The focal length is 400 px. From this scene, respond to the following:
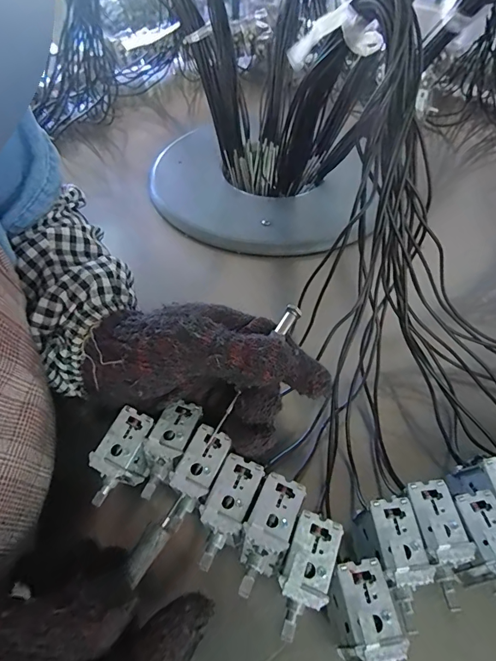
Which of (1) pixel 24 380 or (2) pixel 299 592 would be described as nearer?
(2) pixel 299 592

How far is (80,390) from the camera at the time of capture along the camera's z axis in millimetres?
277

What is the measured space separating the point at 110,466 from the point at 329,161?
1.299ft

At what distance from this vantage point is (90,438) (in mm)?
332

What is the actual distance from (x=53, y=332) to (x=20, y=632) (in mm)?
162

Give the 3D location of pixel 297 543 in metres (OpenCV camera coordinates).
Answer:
(0.025, 0.105, 0.196)

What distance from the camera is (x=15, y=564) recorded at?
0.697 ft

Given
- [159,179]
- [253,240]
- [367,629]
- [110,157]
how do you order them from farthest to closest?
[110,157] > [159,179] > [253,240] > [367,629]

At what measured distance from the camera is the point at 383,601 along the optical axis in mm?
183

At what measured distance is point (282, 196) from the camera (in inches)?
18.28

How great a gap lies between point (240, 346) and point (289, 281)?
319mm

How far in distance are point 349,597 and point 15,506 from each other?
0.564 feet

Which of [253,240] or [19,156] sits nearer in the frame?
[19,156]

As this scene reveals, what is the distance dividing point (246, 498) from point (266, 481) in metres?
0.015

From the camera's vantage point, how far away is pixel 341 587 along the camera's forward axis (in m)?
0.186

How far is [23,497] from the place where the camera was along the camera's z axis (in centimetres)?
21.3

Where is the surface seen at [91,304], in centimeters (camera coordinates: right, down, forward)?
(-10.1, -1.7, 25.9)

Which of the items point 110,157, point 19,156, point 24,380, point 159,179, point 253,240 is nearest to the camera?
point 24,380

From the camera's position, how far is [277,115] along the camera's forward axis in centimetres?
52.8

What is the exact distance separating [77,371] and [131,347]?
0.065m

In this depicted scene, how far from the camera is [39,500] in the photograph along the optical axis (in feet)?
0.737

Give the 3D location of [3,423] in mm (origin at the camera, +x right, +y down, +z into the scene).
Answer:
(-128, 49, 209)

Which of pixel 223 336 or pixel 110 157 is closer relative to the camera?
pixel 223 336
